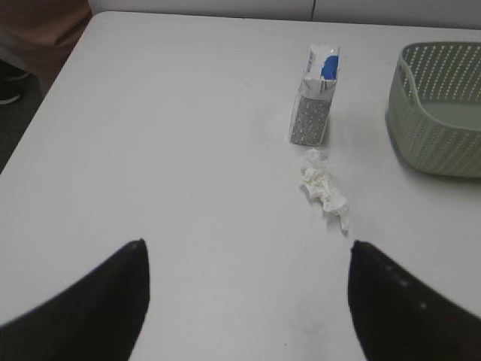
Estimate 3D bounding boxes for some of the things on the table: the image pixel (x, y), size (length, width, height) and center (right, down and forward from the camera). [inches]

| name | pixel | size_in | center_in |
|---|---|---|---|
| crumpled white tissue | [318, 180] | [3.5, 1.2, 1.6] | [3.6, 0.5, 16.0] |

